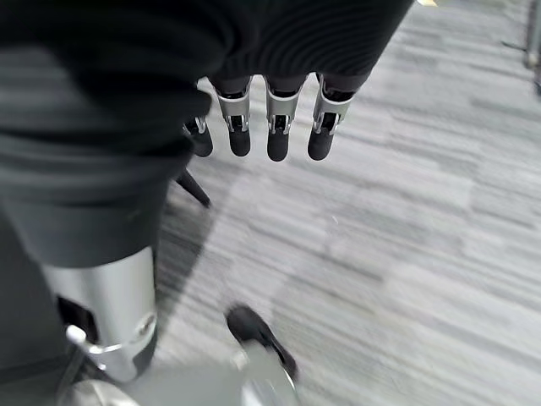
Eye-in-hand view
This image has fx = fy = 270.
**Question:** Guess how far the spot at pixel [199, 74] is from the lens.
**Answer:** about 6.7cm

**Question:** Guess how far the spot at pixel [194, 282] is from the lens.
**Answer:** about 65.1cm

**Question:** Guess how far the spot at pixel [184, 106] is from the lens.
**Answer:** about 6.7cm

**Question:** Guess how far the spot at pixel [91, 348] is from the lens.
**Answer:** about 7.7cm

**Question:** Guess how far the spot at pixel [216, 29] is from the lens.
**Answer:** about 6.1cm

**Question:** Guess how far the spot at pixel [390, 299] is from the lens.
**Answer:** about 56.5cm

